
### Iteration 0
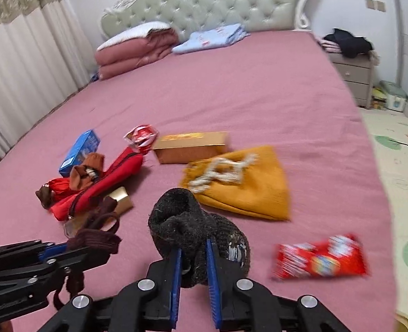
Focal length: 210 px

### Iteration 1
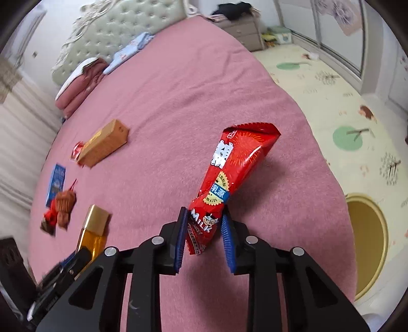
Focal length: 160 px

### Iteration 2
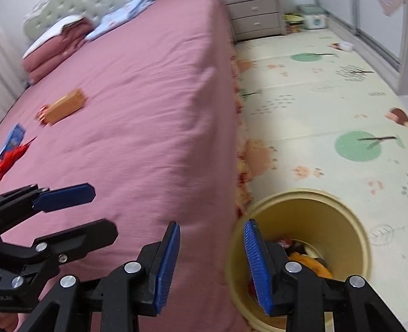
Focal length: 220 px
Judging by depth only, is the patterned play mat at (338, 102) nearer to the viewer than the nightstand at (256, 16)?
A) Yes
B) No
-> A
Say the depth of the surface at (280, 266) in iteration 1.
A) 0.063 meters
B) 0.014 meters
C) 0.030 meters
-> A
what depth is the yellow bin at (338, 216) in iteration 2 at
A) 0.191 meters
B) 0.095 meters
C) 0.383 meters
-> C
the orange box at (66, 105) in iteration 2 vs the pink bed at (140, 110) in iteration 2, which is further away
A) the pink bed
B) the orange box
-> B
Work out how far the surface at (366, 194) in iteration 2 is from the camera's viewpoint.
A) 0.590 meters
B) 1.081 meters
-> A
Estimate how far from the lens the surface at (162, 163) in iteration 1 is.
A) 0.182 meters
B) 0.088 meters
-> A
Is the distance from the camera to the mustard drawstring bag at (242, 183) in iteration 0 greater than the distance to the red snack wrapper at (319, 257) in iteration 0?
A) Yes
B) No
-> A
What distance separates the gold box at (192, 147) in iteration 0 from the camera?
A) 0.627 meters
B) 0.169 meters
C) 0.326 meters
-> C
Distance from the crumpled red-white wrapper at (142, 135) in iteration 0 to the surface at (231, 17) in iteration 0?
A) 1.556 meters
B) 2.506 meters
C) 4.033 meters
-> A
